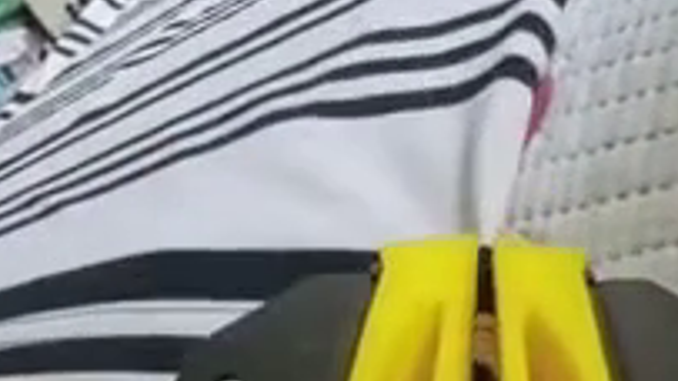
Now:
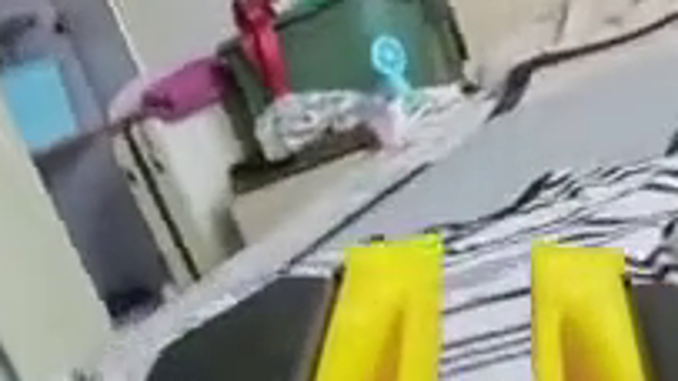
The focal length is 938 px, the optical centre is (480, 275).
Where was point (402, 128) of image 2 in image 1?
out of view
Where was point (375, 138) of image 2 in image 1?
out of view
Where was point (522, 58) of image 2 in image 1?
out of view
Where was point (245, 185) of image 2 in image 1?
out of view
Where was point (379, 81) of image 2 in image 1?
out of view
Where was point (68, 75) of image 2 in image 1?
out of view
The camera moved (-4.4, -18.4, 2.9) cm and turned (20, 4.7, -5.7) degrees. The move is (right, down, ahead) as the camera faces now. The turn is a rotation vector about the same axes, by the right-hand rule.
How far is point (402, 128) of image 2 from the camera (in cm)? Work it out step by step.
Match in image 1: out of view, so can't triangulate
Estimated depth ≈ 304.5 cm
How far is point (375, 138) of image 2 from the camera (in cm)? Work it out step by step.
Match in image 1: out of view, so can't triangulate
Estimated depth ≈ 311.7 cm
